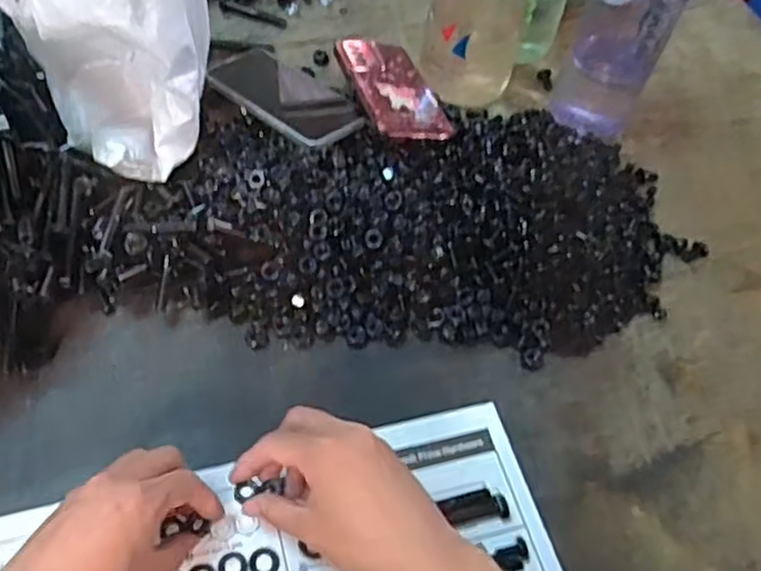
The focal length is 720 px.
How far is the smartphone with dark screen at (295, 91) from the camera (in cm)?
69.2
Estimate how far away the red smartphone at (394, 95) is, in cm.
69.1
